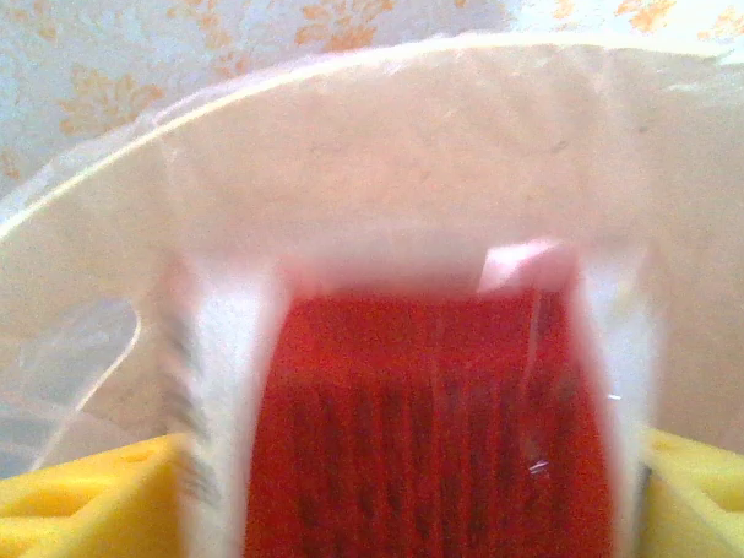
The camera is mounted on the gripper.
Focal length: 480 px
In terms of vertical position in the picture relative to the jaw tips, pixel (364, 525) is further down.
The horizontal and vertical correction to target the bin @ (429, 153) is 1.1 cm right and 3.9 cm up.
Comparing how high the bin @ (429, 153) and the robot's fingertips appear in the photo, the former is higher.
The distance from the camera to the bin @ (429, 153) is 14.5 cm.
